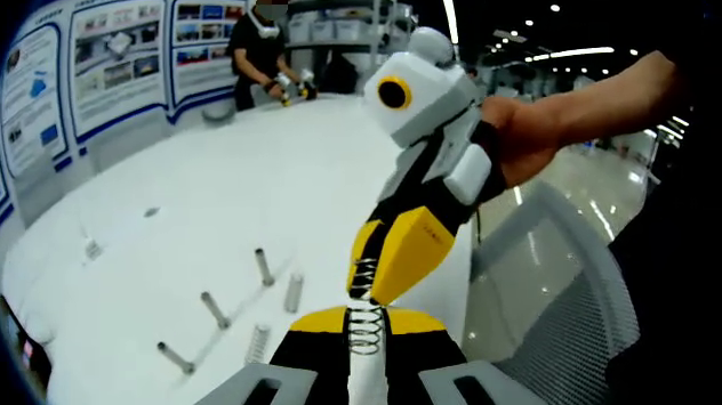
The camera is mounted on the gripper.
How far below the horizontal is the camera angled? ~33 deg
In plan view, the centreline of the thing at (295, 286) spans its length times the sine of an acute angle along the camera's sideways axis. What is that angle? ~3 deg
